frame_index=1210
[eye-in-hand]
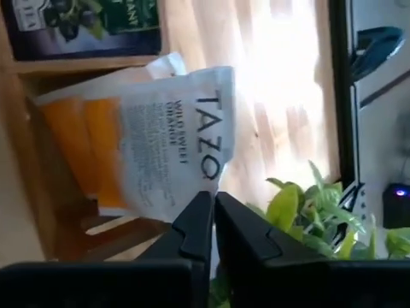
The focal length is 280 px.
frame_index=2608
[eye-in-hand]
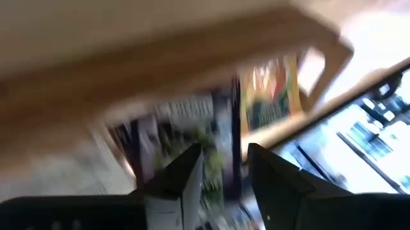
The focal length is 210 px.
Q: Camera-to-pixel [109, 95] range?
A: 99 mm
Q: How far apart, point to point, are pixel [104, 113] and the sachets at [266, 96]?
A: 117 mm
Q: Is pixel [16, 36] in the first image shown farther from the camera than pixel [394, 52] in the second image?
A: no
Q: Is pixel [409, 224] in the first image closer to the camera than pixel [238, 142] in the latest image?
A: no
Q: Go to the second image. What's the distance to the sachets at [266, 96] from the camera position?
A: 164 mm
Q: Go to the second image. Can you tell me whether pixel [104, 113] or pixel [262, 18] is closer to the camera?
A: pixel [104, 113]
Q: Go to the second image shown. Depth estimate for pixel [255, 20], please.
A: 146 mm
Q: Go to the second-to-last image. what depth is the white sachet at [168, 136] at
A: 113 mm
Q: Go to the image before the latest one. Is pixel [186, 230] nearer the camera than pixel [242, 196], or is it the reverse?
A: pixel [186, 230]
